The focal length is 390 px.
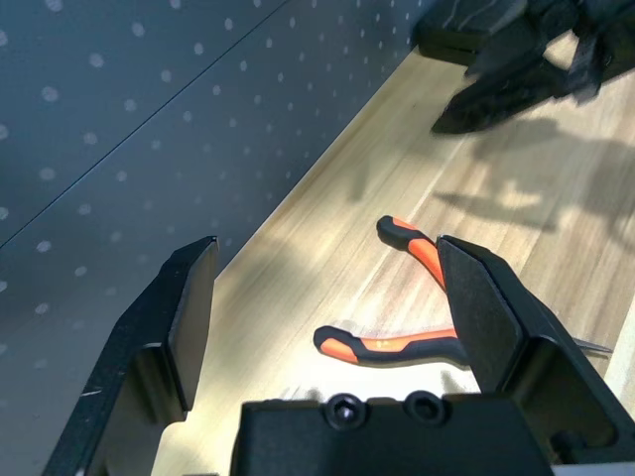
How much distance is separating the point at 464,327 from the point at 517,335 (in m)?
0.029

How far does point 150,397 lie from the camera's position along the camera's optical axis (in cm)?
7.9

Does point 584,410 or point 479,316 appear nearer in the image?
point 584,410

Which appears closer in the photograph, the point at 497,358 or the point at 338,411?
the point at 338,411

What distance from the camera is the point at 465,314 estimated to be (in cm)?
11.0

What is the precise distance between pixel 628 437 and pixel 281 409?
0.188 feet

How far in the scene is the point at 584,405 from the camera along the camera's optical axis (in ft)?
0.234

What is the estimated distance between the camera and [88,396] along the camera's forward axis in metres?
0.067

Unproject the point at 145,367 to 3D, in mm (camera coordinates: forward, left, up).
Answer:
(75, 33, -25)

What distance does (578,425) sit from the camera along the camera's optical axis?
0.238 feet

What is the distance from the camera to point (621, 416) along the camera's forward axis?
66mm

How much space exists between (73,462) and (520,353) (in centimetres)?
8.4

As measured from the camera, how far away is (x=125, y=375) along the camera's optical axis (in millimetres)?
69

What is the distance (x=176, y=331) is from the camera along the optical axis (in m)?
0.081

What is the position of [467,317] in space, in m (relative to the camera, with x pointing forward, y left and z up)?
(0.108, -0.043, -0.022)

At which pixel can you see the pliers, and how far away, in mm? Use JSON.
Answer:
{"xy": [417, 238], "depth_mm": 271}
